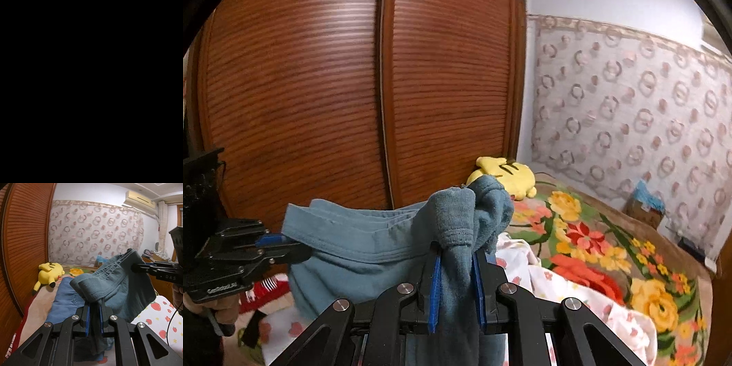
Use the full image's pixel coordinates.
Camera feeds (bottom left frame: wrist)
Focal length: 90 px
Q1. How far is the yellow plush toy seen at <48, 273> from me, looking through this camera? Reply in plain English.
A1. Roughly 0.817 m.

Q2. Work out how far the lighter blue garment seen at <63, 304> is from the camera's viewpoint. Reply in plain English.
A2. Around 0.222 m.

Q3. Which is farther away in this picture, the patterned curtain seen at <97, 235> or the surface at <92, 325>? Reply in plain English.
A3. The patterned curtain seen at <97, 235> lies farther out.

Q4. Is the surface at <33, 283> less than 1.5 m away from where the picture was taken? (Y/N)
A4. Y

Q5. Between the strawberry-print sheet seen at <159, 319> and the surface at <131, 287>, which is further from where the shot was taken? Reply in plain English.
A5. The strawberry-print sheet seen at <159, 319> lies farther out.

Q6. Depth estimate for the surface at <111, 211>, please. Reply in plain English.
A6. 1.596 m, roughly.

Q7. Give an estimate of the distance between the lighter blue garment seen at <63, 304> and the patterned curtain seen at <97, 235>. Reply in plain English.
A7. Looks like 1.865 m.

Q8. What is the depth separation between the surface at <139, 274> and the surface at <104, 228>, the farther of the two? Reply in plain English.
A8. 1.586 m.

